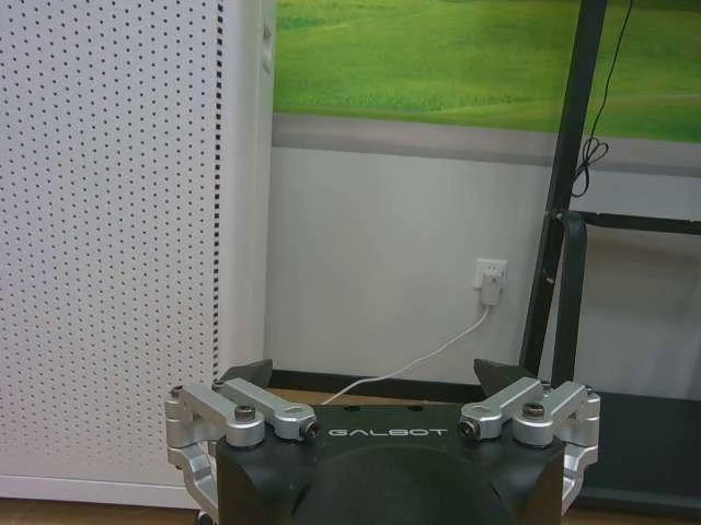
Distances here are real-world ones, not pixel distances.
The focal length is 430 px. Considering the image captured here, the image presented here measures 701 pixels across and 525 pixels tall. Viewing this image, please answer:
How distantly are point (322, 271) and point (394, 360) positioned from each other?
332 millimetres

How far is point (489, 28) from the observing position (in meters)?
1.050

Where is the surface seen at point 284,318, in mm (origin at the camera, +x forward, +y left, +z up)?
(1225, 190, -146)

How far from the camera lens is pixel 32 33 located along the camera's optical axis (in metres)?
0.575

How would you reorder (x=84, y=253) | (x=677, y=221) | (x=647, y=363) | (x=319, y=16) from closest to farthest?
(x=84, y=253)
(x=677, y=221)
(x=319, y=16)
(x=647, y=363)

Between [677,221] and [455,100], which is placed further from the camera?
[455,100]

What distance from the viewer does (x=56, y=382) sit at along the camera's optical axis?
0.684 metres

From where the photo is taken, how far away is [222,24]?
582 millimetres

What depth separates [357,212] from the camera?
1156 millimetres

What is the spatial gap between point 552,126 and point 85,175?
104.1cm

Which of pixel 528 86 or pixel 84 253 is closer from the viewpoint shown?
pixel 84 253

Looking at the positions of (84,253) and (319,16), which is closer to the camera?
(84,253)

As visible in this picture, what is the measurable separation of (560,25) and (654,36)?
0.231 metres

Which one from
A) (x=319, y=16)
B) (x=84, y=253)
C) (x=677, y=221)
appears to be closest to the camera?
(x=84, y=253)

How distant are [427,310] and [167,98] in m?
0.852

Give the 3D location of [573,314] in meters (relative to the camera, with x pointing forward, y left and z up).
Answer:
(0.921, -0.476, -0.102)

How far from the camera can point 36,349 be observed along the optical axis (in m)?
0.672

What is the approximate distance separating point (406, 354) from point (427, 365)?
0.228ft

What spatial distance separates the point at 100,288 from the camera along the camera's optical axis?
650 millimetres

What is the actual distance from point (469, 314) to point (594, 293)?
0.348m

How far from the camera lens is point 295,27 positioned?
1.058 m

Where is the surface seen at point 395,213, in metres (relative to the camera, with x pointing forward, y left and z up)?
(1.154, -0.119, 0.143)

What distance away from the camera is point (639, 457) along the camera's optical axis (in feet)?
3.031
